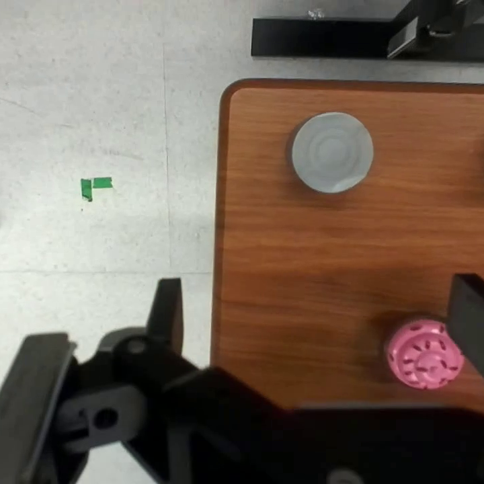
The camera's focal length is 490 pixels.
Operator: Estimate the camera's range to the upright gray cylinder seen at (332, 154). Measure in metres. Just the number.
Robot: 0.268
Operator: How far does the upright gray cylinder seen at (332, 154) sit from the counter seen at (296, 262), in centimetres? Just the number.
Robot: 9.6
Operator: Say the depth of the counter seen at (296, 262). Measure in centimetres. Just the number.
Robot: 34.1
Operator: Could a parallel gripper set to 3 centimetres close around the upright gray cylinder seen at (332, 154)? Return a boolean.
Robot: false
